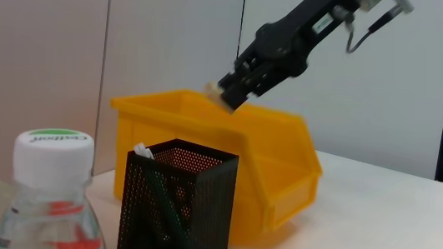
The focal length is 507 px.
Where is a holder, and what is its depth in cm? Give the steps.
Location: (179, 200)
Opposite edges: (123, 195), (231, 207)
Span in pixels = sqrt((231 - 123)^2 + (207 - 195)^2) = 109 px
Real span ≈ 9.6 cm
Distance = focal length * real span / span in pixels = 507 * 9.6 / 109 = 44.7 cm
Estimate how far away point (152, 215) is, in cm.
42.2
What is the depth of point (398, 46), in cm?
92.2
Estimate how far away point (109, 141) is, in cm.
69.1
